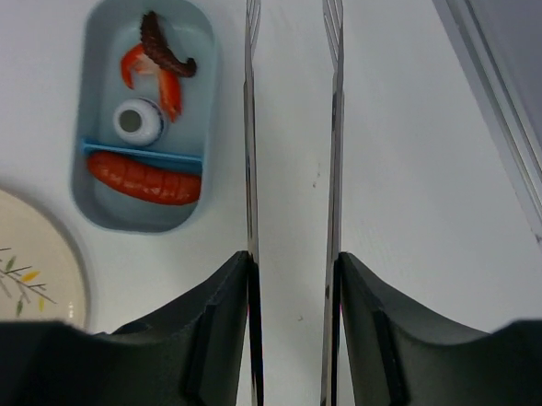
Q1. Which side edge of the image does the red sausage manage to be nearer to than the lid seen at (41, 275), right or left?
A1. right

Q2. To put a marker next to the lid on the side nearest the red sausage, should it go on the left or right of the lid in the photo?
A2. right

Q3. Sweeping your gaze down the frame from its upper edge, which would you notice first, the red sausage or the lid?
A3. the red sausage

Q4. Rotating the picture 90 degrees counterclockwise, which would sit farther left, the red sausage or the lid?
A4. the red sausage

